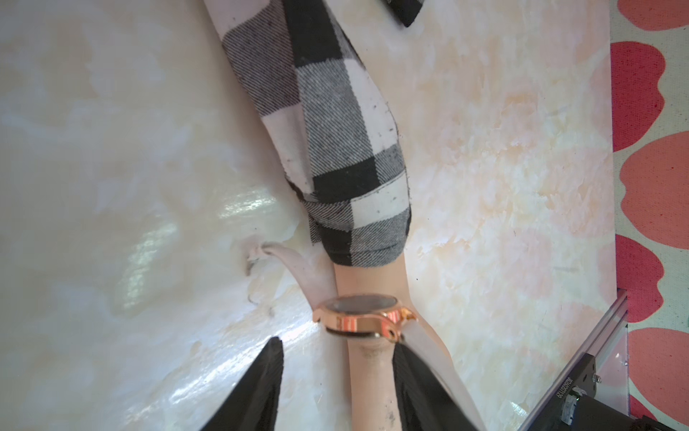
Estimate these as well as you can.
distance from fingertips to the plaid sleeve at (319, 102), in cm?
Approx. 9.2 centimeters.
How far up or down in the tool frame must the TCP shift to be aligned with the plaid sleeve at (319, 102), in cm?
Up: 8.1 centimeters.
